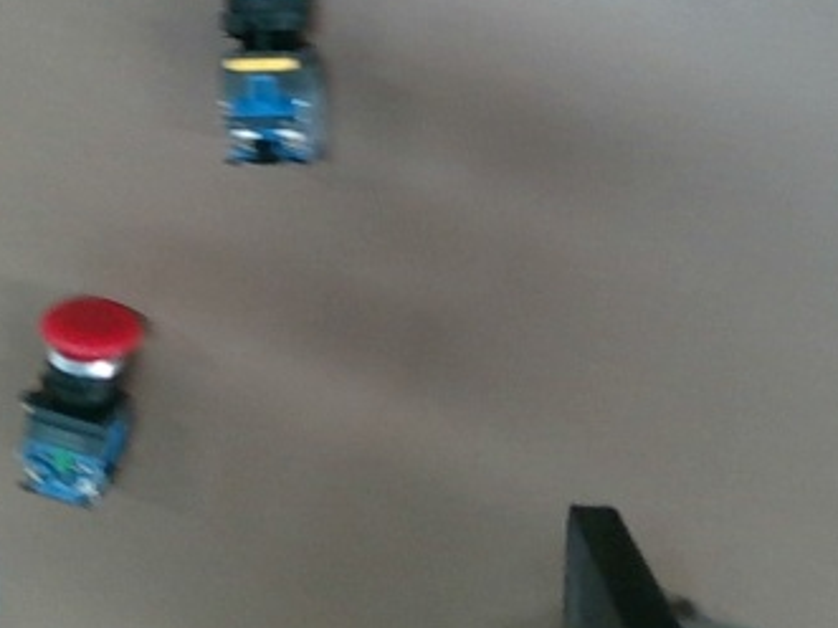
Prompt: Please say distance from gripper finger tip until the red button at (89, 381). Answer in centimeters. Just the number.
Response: 23.6

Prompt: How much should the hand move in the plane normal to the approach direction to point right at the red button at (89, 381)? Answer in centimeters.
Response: 9.0 left, 4.6 down

